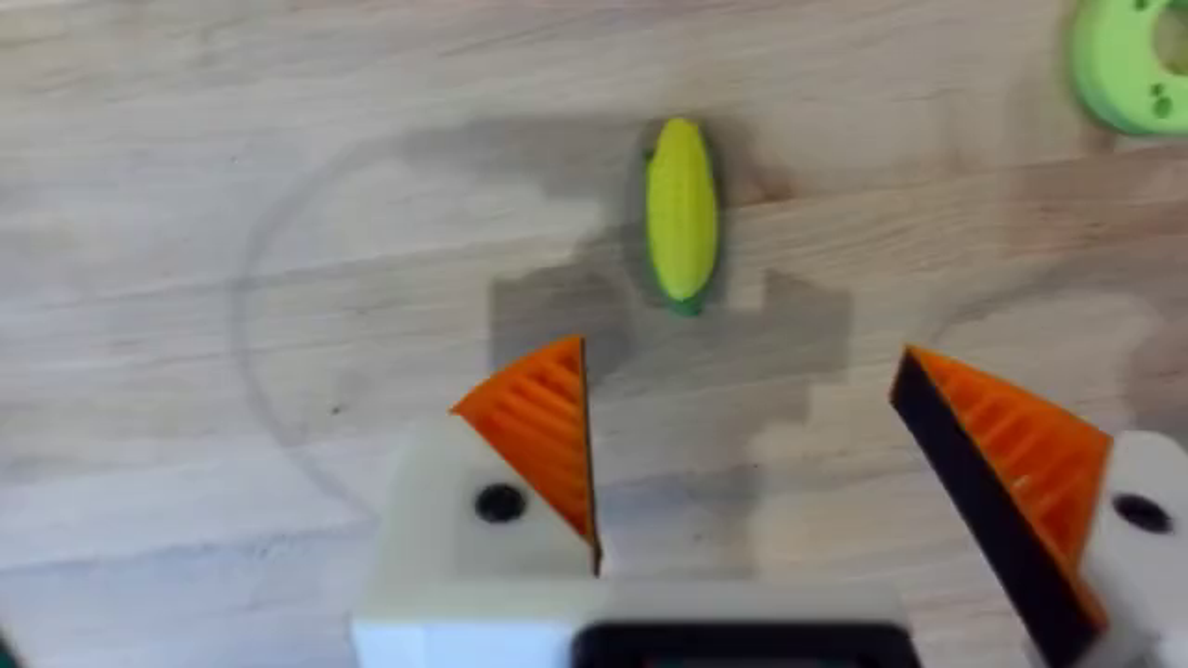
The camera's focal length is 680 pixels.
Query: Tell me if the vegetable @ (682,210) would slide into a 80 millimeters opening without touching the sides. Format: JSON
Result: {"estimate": true}
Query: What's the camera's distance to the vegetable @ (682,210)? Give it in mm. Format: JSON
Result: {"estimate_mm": 314}
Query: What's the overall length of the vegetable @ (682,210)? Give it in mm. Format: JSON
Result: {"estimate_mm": 91}
